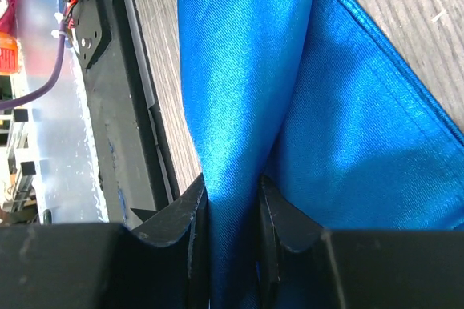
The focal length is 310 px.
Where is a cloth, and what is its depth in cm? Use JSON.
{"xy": [300, 95], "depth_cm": 12.3}
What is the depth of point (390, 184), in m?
0.103
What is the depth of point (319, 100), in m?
0.119
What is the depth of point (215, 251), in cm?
10.9
